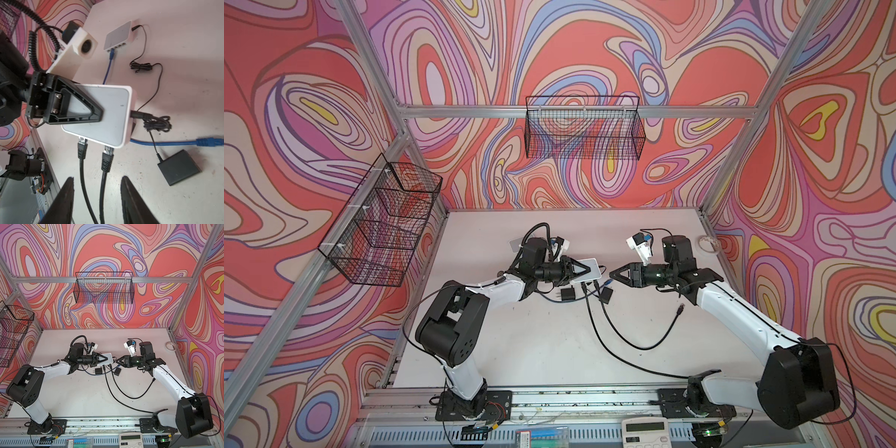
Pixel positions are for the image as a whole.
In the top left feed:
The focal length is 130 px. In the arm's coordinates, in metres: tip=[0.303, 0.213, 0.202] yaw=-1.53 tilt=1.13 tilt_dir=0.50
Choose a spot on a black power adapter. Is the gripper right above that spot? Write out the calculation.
Black power adapter: at (179, 166)
Going straight down, the gripper lands at: (167, 181)
Offset right in the picture: about 0.029 m
Offset up in the picture: about 0.018 m
Picture right, in the arm's axes = (cos(yaw), sin(yaw)) = (cos(-1.53), sin(-1.53)) = (0.041, -0.999)
Picture up, in the arm's axes = (-sin(yaw), cos(yaw)) = (0.999, 0.041)
Move = offset right * picture right + offset up * picture up = 0.029 * (0.041, -0.999) + 0.018 * (0.999, 0.041) = (0.019, -0.028) m
Goal = tip + move = (0.303, 0.213) + (0.019, -0.028) = (0.322, 0.185) m
Distance to move = sqrt(0.019^2 + (-0.028)^2) = 0.034 m
Lined up (within 0.02 m)? 0.034 >= 0.02, so no
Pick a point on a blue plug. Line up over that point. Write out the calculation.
Blue plug: at (213, 141)
Going straight down, the gripper lands at: (167, 181)
Offset right in the picture: about 0.080 m
Offset up in the picture: about 0.049 m
Picture right, in the arm's axes = (cos(yaw), sin(yaw)) = (cos(-1.53), sin(-1.53)) = (0.041, -0.999)
Picture up, in the arm's axes = (-sin(yaw), cos(yaw)) = (0.999, 0.041)
Move = offset right * picture right + offset up * picture up = 0.080 * (0.041, -0.999) + 0.049 * (0.999, 0.041) = (0.052, -0.078) m
Goal = tip + move = (0.303, 0.213) + (0.052, -0.078) = (0.355, 0.135) m
Distance to move = sqrt(0.052^2 + (-0.078)^2) = 0.094 m
Lined up to begin with (within 0.02 m)? 0.094 >= 0.02, so no
